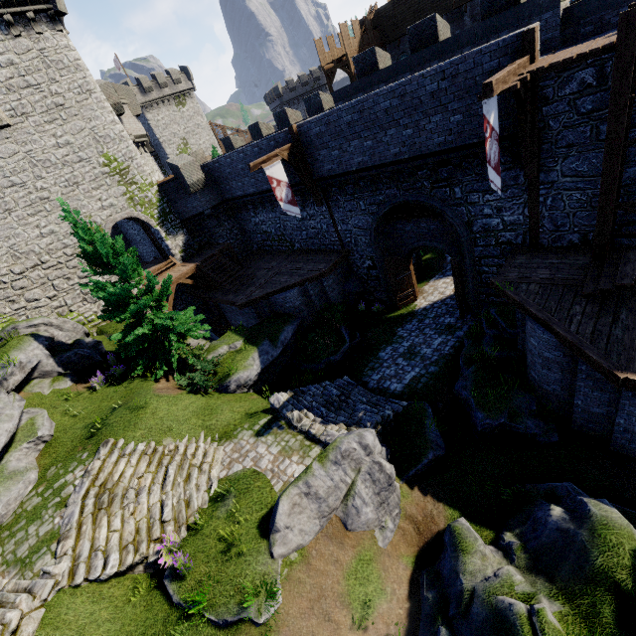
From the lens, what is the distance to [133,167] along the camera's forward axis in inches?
785

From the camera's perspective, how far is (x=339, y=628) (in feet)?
24.1

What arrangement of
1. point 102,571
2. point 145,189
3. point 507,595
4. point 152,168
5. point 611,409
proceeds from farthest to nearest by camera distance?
point 152,168 > point 145,189 > point 611,409 > point 102,571 > point 507,595

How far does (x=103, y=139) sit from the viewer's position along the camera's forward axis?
18.7 metres

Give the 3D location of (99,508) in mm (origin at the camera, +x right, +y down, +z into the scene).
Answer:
(-6254, 5456, 9117)

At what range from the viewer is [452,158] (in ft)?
39.7

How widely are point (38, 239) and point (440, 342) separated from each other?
22.0 metres

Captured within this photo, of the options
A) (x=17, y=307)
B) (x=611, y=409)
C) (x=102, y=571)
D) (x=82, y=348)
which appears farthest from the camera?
(x=17, y=307)

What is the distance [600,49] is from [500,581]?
1205cm

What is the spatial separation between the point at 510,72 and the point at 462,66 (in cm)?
287

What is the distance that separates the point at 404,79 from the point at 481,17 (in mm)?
4506

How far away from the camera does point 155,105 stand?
4847 cm

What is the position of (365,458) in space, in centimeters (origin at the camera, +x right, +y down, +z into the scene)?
(137, 409, 924)

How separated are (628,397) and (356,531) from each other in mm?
7997

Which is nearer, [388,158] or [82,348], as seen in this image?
[388,158]

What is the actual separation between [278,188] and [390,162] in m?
5.17

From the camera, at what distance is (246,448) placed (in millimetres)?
11141

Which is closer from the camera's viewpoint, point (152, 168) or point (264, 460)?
point (264, 460)

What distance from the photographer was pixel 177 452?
11023 mm

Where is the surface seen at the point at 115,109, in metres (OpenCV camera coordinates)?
(-13.94, -14.35, 21.92)

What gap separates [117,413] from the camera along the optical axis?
11.8 meters

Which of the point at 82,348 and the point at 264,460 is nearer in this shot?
the point at 264,460

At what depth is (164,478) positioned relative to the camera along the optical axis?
10234mm
